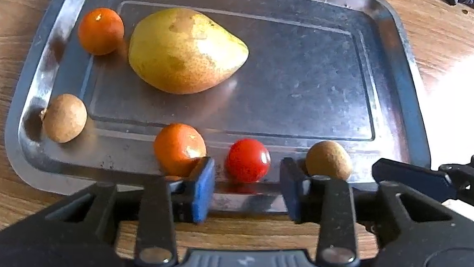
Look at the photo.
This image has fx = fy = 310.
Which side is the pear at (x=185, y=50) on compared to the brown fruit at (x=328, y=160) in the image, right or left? left
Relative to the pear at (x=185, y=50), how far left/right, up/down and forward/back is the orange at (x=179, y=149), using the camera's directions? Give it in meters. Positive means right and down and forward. [-0.003, 0.052, -0.004]
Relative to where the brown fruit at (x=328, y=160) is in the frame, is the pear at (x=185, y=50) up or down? up
